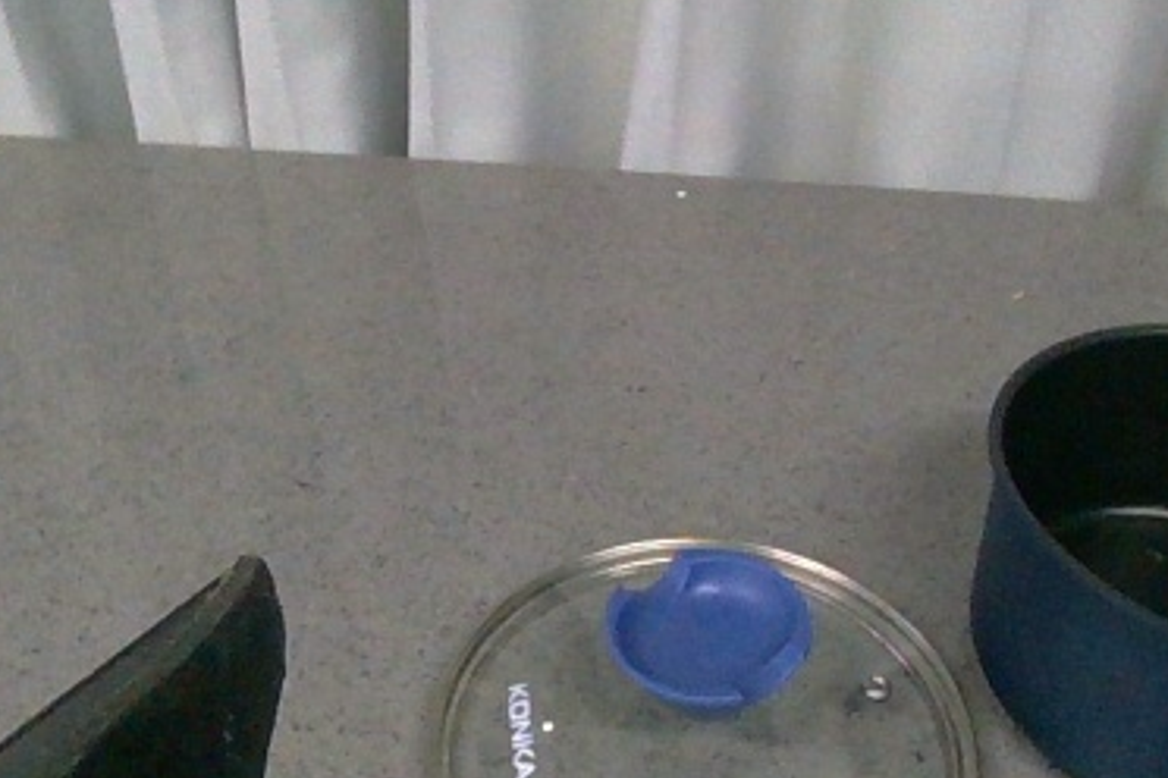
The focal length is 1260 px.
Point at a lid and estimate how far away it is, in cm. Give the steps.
Position in the image: (704, 767)
Edge pixels: (434, 767), (974, 767)
Span in pixels = 974 - 434 = 540 px
Real span ≈ 16.4 cm
Depth = focal length * real span / span in pixels = 1260 * 16.4 / 540 = 38.3 cm
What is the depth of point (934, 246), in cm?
68.2
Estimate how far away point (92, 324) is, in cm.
59.9
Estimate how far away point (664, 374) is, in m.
0.567
